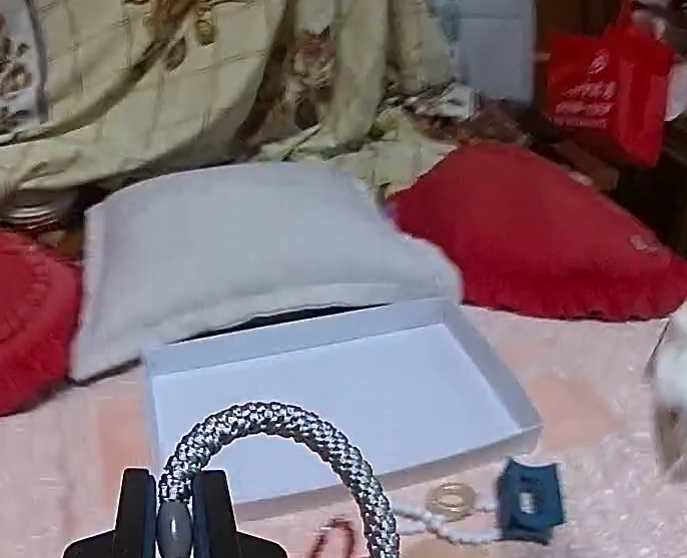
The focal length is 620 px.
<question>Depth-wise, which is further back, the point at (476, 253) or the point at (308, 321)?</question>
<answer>the point at (476, 253)</answer>
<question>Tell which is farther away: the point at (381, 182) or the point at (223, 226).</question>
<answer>the point at (381, 182)</answer>
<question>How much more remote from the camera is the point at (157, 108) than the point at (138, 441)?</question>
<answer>48.5cm</answer>
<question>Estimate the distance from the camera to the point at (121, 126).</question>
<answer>100.6cm</answer>
